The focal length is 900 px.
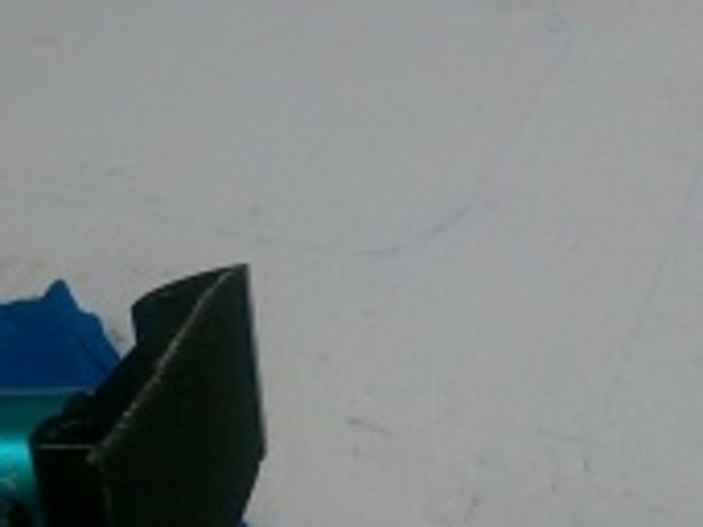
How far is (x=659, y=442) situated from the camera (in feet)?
0.712

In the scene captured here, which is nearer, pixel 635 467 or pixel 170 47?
pixel 635 467

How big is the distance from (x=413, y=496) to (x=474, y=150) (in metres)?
0.153

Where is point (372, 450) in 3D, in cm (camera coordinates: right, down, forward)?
(0.6, 5.0, 23.7)

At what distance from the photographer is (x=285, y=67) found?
41.7cm

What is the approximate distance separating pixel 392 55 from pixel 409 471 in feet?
0.752

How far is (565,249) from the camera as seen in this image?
0.924 ft

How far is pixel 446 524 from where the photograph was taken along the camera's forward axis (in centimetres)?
21.4

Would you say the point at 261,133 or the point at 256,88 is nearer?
the point at 261,133

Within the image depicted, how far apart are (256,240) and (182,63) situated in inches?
6.11

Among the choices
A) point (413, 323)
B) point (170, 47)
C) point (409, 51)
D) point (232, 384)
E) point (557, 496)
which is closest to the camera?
point (232, 384)

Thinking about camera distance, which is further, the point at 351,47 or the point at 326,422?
the point at 351,47

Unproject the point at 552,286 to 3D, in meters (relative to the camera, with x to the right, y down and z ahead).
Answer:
(0.062, 0.007, 0.270)

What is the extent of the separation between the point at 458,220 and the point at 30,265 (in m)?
0.156

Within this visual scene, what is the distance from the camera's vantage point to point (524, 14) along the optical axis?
16.17 inches

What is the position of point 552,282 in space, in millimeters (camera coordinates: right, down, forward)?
(62, 6, 271)

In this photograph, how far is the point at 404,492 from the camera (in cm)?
22.4

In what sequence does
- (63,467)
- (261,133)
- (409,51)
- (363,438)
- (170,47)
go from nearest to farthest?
(63,467) < (363,438) < (261,133) < (409,51) < (170,47)

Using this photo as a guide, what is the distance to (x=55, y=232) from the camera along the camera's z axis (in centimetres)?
35.2

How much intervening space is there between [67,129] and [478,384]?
0.814 ft

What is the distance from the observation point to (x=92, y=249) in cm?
33.9

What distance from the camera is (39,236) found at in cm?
35.2

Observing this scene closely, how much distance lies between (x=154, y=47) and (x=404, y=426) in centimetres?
28.7
